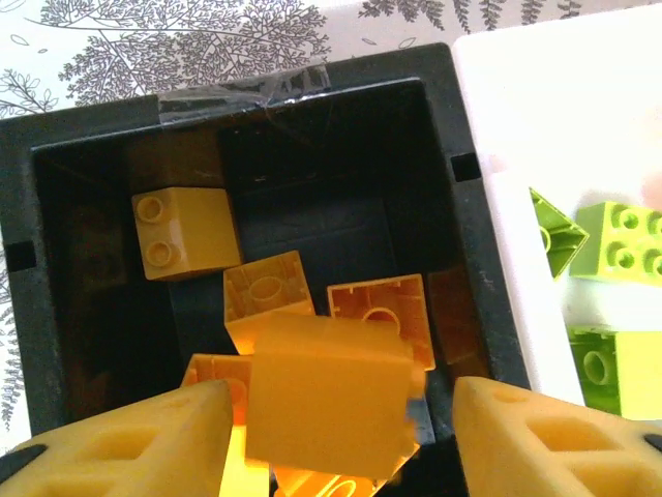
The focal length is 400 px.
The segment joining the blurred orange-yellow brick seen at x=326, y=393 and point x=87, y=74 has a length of 6.9in.
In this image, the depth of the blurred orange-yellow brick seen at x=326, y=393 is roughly 4.4in.
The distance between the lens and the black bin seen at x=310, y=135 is 4.9in.
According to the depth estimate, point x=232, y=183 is 6.1in from the camera.
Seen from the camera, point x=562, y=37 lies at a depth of 4.2in.
